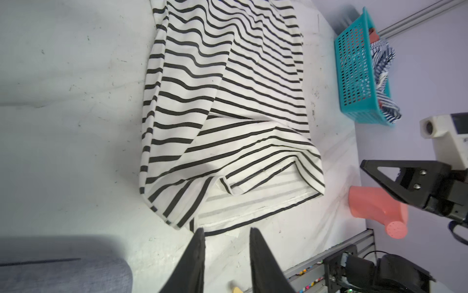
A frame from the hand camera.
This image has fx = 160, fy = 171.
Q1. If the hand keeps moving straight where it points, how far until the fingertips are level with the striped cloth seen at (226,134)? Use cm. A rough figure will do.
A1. 17 cm

